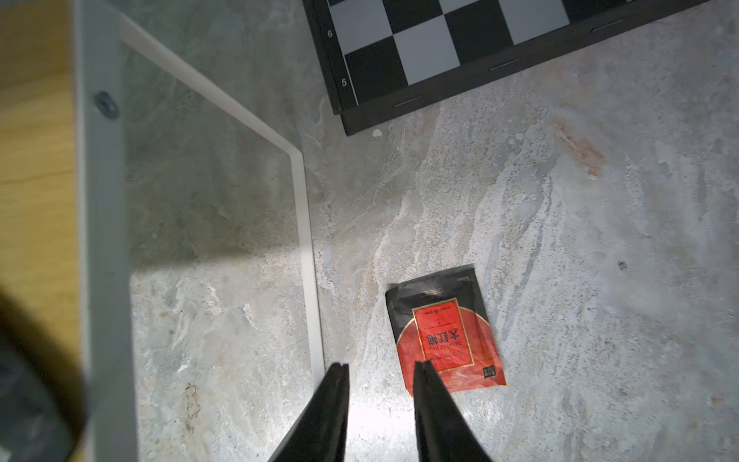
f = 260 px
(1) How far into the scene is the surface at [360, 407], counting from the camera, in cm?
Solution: Depth: 22.2 centimetres.
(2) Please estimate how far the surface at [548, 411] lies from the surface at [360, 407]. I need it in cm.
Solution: ~15.3 centimetres
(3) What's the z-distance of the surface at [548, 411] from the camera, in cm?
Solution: I'd estimate 21.0 centimetres.
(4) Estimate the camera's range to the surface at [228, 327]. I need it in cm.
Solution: I'd say 23.8 centimetres.
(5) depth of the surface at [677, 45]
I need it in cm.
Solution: Estimated at 21.4 centimetres.
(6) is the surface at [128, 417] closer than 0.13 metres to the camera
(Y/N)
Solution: Y.
